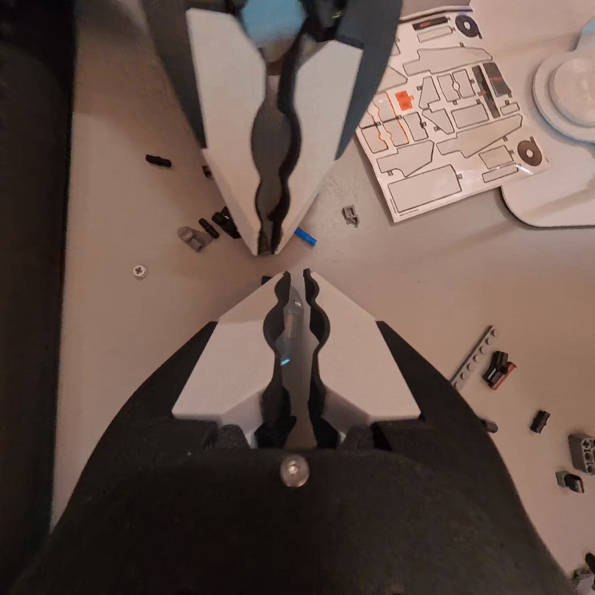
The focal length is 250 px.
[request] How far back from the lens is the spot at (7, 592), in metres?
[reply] Roughly 0.126m from the viewpoint.
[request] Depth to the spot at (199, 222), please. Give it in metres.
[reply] That's 0.175m.
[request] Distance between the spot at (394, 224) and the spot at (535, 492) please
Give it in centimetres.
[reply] It's about 21.0cm.
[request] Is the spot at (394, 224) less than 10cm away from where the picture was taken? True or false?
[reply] False
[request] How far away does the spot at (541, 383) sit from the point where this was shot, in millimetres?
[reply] It's 183mm away.
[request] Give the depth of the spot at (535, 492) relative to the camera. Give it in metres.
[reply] Somewhere near 0.171m.
